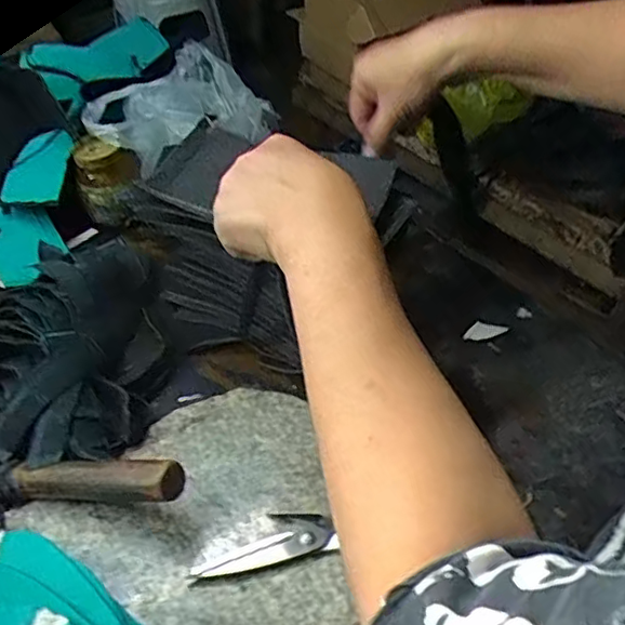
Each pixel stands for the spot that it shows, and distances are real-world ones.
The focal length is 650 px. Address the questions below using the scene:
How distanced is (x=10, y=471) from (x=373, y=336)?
13.09 inches

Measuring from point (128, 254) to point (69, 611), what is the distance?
17.17 inches

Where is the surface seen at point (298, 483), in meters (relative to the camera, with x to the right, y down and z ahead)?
(-0.010, 0.126, 0.480)

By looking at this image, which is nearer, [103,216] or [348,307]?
[348,307]

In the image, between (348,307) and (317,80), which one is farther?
(317,80)

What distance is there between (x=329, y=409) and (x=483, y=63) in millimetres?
277

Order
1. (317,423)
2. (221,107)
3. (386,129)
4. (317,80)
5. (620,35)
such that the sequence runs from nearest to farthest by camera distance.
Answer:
(317,423)
(620,35)
(386,129)
(221,107)
(317,80)

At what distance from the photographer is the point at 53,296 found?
58.8cm

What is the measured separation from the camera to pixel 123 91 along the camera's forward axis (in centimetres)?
77.2

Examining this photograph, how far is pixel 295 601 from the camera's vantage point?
1.380 ft

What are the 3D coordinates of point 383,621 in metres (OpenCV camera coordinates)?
(0.024, 0.104, 0.220)

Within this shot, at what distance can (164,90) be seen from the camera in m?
0.725

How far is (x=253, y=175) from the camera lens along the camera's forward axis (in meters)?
0.382

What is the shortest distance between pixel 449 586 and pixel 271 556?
0.260 metres

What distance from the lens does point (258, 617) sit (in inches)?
16.31

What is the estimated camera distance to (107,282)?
0.645m

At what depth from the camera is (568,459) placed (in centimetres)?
50.2

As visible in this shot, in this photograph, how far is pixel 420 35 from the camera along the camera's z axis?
18.10 inches

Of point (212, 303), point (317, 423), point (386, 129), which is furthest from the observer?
point (212, 303)

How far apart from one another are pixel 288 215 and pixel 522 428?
0.937 feet

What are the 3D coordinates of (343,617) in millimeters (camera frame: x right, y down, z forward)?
(19, 192, 410)

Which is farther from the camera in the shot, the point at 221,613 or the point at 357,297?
the point at 221,613

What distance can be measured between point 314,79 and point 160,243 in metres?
0.994
